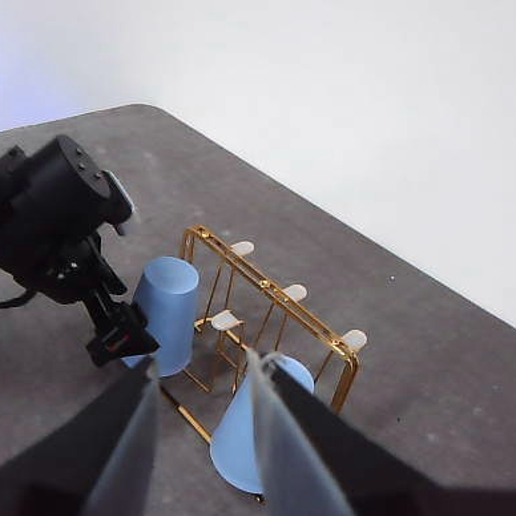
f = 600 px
Is the gripper more to the left than the pale blue ribbed cup at (168, 289) is? Yes or no? No
How far to go forward till I'm level with the pale blue ribbed cup at (168, 289)? Reply in plain English. Still 37.5 centimetres.
